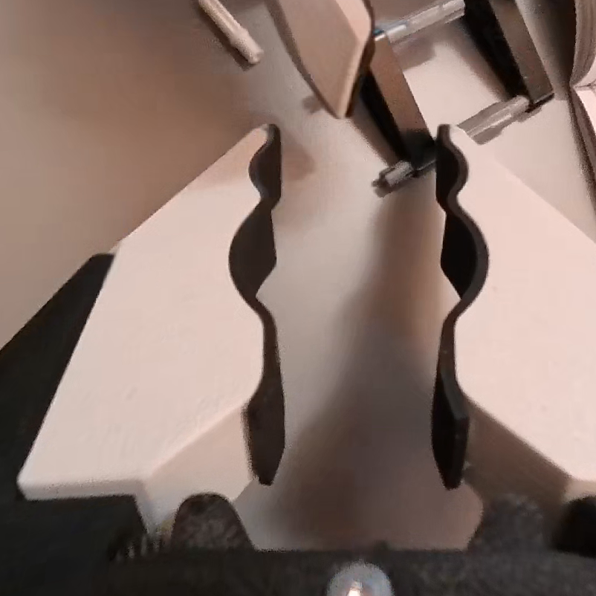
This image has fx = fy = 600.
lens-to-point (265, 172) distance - 12.0cm
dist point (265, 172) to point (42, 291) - 6.3cm
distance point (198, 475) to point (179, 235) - 3.9cm
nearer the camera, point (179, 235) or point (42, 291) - point (179, 235)
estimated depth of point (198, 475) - 7.4cm
